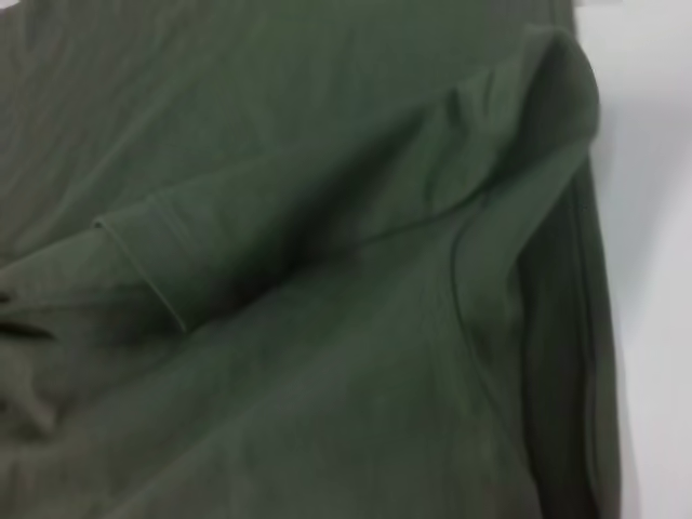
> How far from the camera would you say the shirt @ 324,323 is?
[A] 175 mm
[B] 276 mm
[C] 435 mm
[B] 276 mm
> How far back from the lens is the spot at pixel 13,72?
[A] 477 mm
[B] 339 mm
[A] 477 mm
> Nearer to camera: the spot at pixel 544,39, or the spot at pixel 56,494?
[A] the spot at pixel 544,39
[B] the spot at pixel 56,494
[A] the spot at pixel 544,39
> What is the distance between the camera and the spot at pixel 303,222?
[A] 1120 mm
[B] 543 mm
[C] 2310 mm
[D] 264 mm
[D] 264 mm
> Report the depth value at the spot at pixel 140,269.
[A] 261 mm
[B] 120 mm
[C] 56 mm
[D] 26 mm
[A] 261 mm
